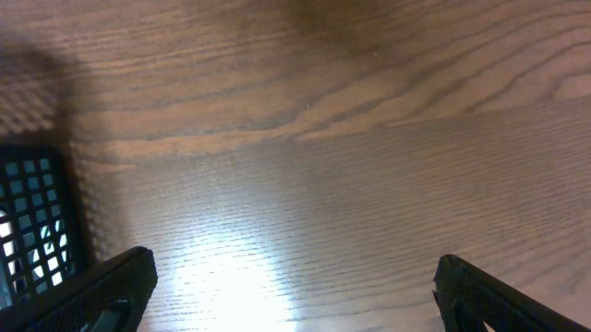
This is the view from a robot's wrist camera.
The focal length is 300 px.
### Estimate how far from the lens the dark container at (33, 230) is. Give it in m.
0.211 meters.

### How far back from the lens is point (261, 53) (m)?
0.243 meters.

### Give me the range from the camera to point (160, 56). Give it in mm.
242 millimeters.

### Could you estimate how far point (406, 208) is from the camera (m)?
0.260 meters.

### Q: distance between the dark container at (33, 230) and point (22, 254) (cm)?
1.8 centimeters.

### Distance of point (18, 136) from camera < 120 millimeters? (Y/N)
N.

